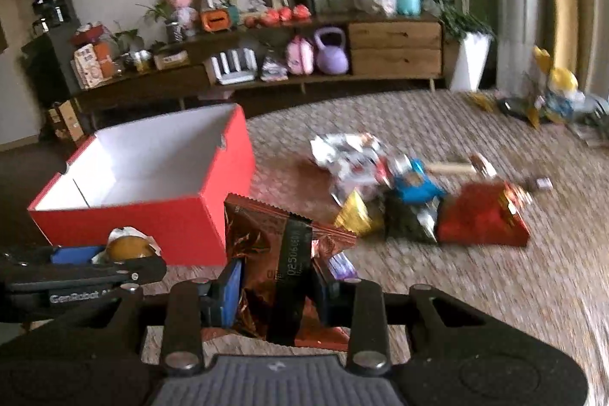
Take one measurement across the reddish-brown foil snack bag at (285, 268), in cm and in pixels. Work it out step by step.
Actual size ≈ 5.6 cm
Endpoints: (280, 344), (290, 213)
Size in the image = √((290 - 280)² + (344 - 213)²) = 131 px
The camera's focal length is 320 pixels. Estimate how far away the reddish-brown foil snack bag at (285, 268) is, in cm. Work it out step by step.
Depth = focal length × actual size / size in the image = 320 × 5.6 / 131 = 13.7 cm
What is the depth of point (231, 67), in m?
1.930
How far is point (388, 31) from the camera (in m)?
1.451
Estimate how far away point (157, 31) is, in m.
2.005
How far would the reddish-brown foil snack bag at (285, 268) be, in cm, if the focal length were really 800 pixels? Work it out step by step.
Depth = focal length × actual size / size in the image = 800 × 5.6 / 131 = 34.2 cm
